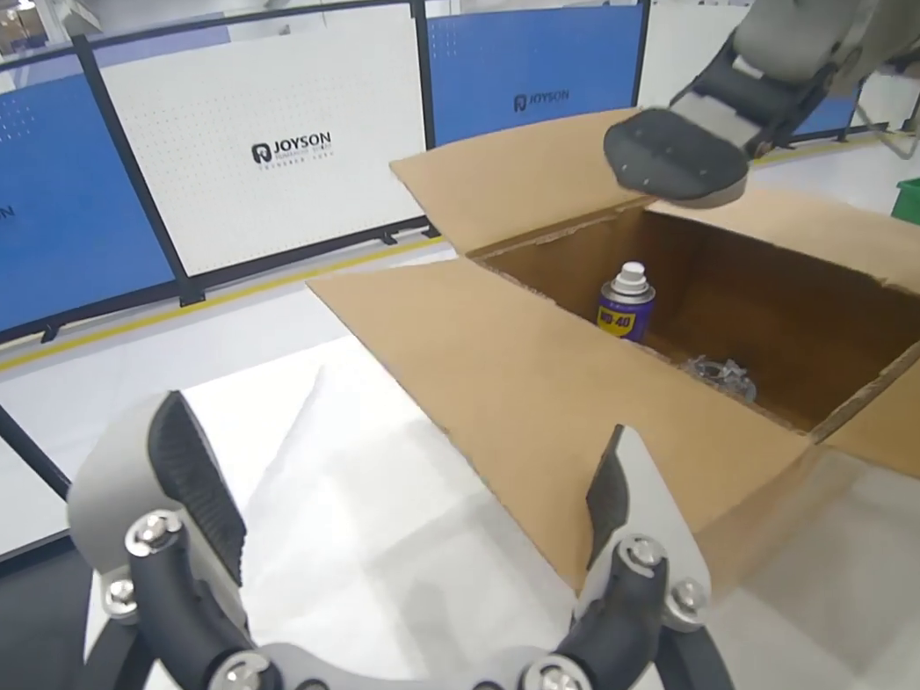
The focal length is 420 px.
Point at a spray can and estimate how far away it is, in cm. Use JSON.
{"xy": [625, 299], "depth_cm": 35.0}
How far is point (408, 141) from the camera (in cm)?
228.5
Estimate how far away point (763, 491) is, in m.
0.139
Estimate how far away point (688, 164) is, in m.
0.158
